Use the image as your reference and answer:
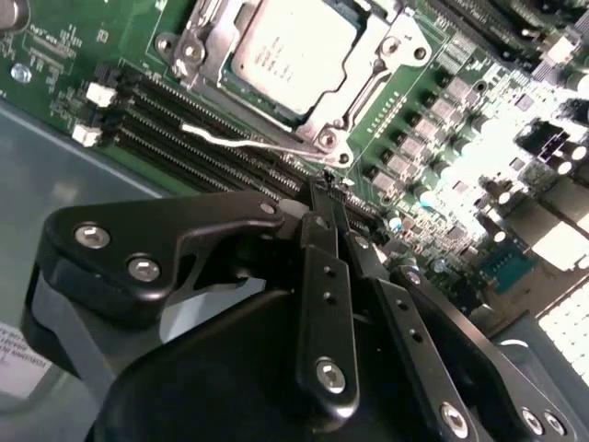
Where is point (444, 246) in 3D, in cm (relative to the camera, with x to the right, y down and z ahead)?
(8.3, 1.5, 19.9)

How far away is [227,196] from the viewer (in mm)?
108

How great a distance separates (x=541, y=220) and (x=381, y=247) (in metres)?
0.07

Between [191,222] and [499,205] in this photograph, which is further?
[499,205]

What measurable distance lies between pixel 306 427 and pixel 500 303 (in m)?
0.17

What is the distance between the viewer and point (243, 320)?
0.249 feet

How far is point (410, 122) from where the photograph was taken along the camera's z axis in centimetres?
16.9

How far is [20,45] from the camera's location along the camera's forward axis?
15.9cm

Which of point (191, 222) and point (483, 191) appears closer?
point (191, 222)

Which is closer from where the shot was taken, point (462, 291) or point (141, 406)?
point (141, 406)

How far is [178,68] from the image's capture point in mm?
157

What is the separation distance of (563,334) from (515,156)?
0.276 feet

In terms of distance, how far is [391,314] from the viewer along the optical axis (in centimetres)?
8.7

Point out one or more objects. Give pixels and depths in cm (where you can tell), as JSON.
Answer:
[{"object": "cpu cover", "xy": [372, 78], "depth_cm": 15.6}, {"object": "thin wire locking lever", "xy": [244, 144]}, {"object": "green motherboard", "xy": [442, 110], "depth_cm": 15.9}]

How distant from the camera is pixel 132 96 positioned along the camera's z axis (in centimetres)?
16.3

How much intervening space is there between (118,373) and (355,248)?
0.256 ft

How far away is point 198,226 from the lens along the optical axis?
90 mm

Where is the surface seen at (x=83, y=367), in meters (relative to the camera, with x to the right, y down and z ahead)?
(-0.040, 0.028, 0.068)
